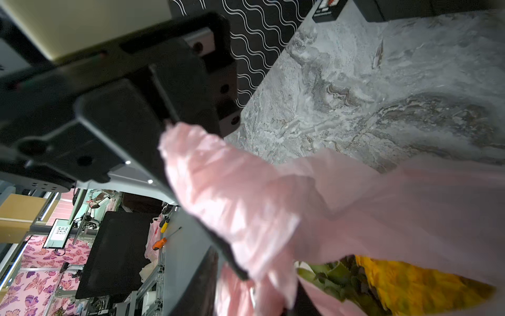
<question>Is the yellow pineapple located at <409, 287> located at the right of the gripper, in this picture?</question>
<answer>yes</answer>
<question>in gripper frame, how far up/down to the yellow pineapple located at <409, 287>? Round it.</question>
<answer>8 centimeters down</answer>
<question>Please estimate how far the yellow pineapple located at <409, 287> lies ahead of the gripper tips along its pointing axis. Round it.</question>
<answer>3 centimeters</answer>
